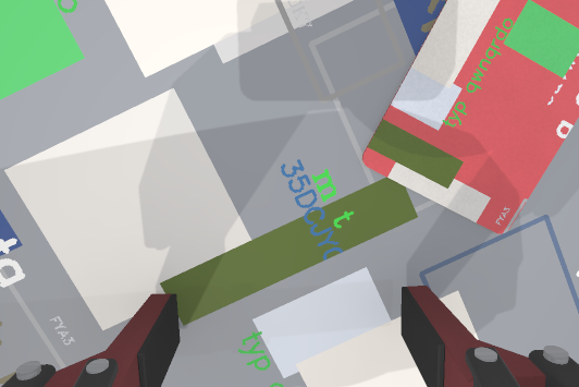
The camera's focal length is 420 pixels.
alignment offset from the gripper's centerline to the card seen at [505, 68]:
0.064 m right; 0.076 m up
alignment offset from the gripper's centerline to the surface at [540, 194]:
0.080 m right; 0.037 m up
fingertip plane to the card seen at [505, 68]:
0.005 m
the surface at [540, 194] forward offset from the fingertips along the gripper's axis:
0.007 m
